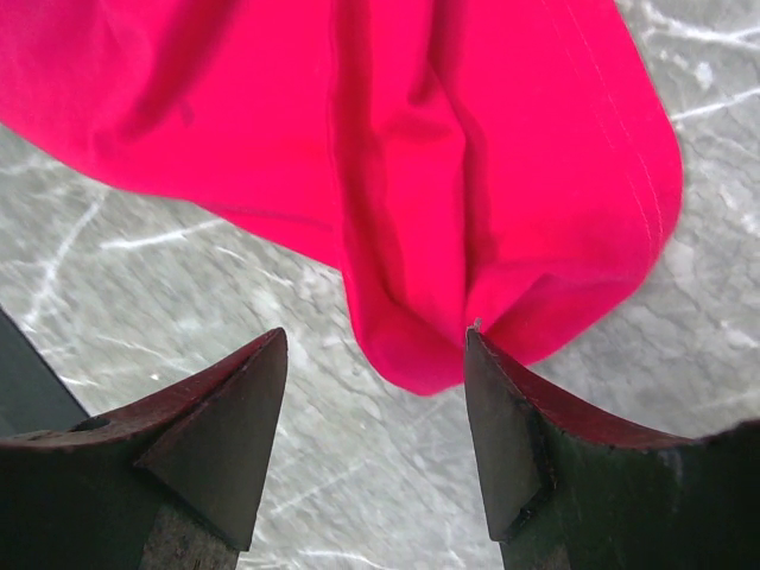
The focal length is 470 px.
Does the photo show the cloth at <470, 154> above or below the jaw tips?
above
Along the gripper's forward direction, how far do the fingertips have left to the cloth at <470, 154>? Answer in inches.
3.2 inches
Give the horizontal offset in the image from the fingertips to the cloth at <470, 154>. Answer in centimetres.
right by 3.8 centimetres
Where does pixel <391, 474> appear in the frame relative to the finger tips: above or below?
below
